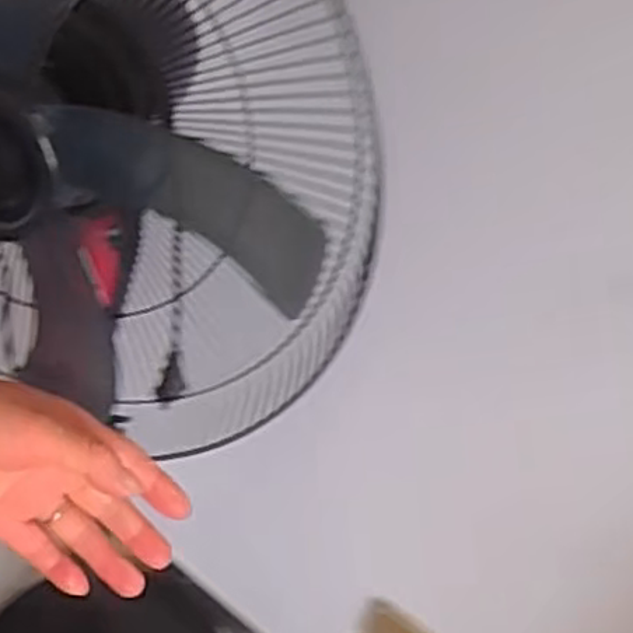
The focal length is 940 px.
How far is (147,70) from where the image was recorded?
0.521 meters

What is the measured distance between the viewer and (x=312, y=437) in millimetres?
970

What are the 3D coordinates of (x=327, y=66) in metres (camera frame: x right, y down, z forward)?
(0.005, -0.127, 0.476)

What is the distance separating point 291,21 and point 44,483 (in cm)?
25.9

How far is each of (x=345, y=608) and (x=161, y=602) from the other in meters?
0.329

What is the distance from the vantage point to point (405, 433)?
93.0 centimetres

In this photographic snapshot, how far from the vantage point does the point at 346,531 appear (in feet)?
3.387

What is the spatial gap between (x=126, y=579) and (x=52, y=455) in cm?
9.2

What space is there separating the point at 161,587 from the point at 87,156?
94.0 centimetres

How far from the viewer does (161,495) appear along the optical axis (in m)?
0.454

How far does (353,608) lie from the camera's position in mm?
1093

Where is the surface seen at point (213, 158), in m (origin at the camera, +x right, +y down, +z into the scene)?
(-0.052, -0.079, 0.463)

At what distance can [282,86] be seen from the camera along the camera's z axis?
0.496 metres

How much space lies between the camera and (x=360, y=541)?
103.3 cm

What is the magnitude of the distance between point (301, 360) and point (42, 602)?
92.7 cm

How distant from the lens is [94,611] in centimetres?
131.2

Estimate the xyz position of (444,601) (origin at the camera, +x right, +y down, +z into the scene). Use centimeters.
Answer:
(13.4, 30.3, 102.1)
